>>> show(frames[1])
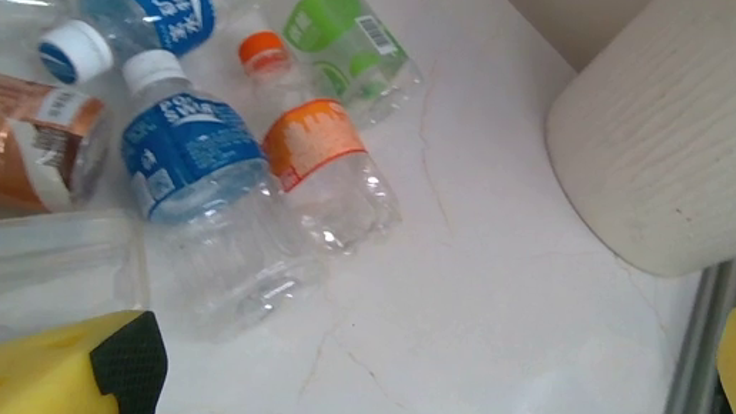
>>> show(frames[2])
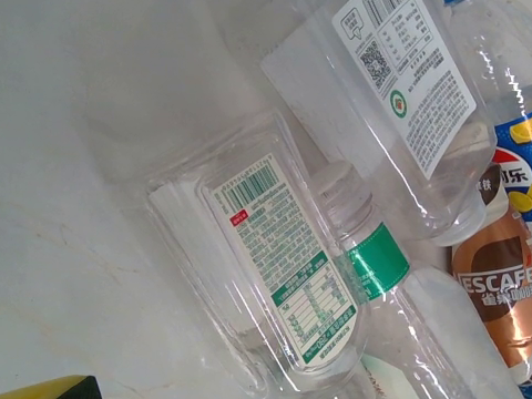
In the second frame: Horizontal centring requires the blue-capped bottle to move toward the left.
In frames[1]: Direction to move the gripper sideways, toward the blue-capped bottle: left.
